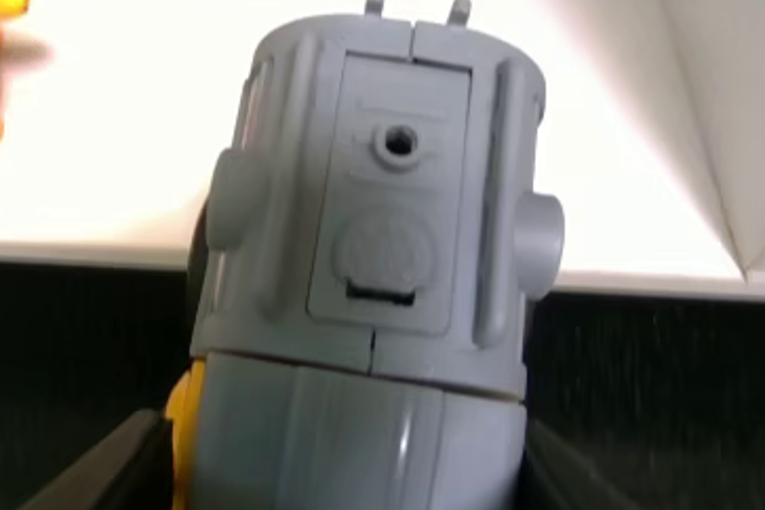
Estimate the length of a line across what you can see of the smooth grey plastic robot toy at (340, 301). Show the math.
Actual size: about 4.1 cm
Endpoints: (206, 284), (523, 326)
Apparent size = sqrt((523 - 206)^2 + (326 - 284)^2) = 320 px
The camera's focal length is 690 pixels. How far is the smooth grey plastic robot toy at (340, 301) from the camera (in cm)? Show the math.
Depth = focal length * actual size / apparent size = 690 * 4.1 / 320 = 8.8 cm
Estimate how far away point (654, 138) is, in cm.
23.3
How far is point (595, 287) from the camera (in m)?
0.213
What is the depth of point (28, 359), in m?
0.300
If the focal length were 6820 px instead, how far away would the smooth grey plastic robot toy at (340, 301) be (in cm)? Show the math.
Depth = focal length * actual size / apparent size = 6820 * 4.1 / 320 = 87.4 cm
